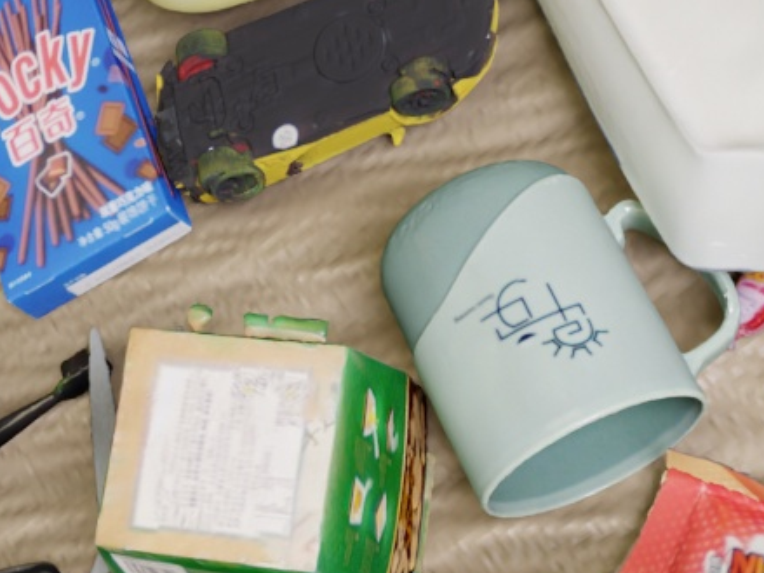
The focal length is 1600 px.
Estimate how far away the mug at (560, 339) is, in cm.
56.6
